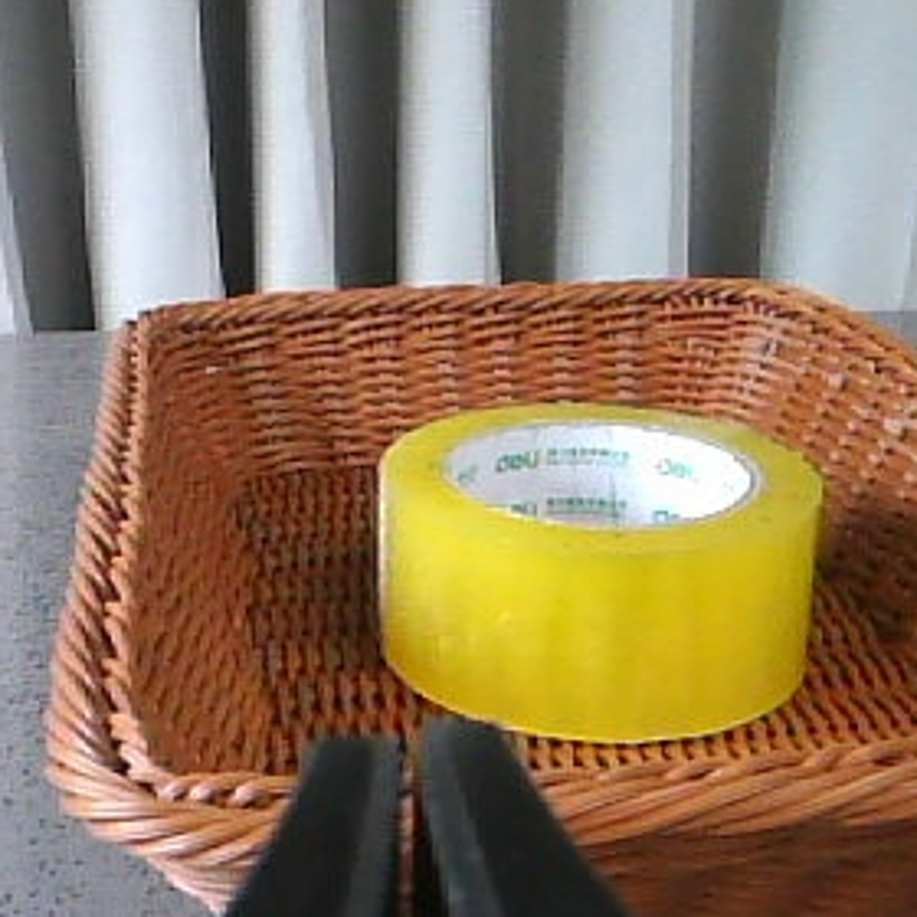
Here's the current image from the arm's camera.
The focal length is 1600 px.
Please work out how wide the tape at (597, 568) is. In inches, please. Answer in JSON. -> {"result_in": 4.1}
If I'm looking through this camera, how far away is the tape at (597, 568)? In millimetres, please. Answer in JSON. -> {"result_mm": 358}
